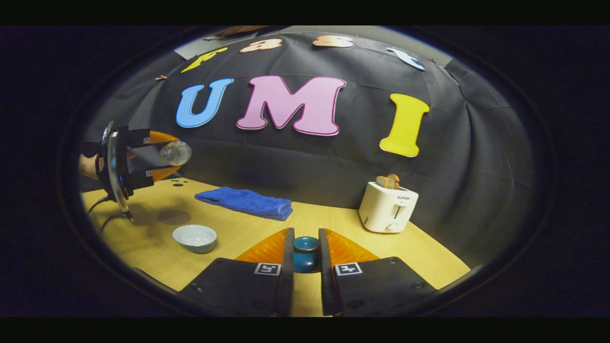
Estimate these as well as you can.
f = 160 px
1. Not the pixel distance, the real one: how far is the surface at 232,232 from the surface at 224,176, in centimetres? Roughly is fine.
39 cm
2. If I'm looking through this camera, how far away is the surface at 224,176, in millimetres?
609 mm
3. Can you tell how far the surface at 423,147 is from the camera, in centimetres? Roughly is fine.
47 cm
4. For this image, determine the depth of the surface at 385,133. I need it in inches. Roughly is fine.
20 in
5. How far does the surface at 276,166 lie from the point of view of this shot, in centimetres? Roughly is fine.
57 cm
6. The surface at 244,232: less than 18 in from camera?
yes
